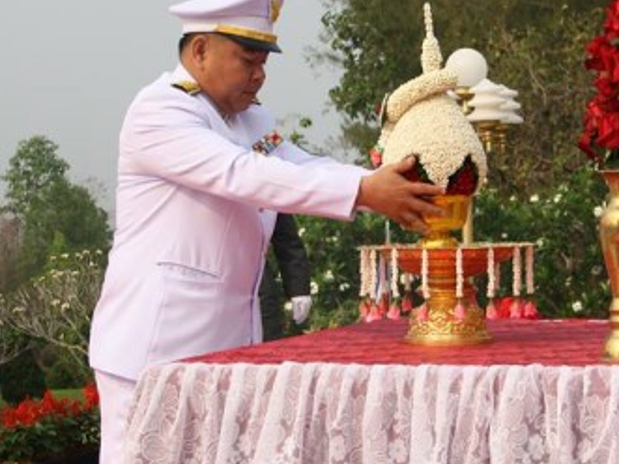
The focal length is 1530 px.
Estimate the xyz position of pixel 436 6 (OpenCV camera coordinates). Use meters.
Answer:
(2.36, -4.19, 28.33)

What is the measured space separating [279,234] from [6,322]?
399 inches

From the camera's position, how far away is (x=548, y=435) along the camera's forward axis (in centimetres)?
360

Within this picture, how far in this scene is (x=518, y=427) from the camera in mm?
3590

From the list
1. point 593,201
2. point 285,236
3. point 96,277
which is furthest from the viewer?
point 96,277

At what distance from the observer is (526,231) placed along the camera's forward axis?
12599 millimetres

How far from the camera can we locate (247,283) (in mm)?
4614

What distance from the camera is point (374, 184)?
4.14m

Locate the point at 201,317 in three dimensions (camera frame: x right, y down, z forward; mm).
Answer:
(-312, 245, 4439)

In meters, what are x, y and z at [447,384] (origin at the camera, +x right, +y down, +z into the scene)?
(0.33, 0.37, 3.70)

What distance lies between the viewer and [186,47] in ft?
14.9

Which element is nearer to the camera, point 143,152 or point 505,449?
point 505,449

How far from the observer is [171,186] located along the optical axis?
176 inches

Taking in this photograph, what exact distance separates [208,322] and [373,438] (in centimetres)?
90

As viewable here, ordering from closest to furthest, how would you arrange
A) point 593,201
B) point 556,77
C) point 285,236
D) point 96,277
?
point 285,236, point 593,201, point 96,277, point 556,77

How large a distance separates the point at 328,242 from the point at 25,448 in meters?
4.44

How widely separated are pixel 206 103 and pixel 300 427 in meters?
1.19

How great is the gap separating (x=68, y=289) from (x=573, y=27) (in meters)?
10.5

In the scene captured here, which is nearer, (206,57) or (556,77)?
(206,57)

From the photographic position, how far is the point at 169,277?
14.5ft

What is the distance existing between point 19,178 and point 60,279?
1749 centimetres

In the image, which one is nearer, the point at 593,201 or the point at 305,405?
the point at 305,405

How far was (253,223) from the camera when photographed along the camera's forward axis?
15.1 ft
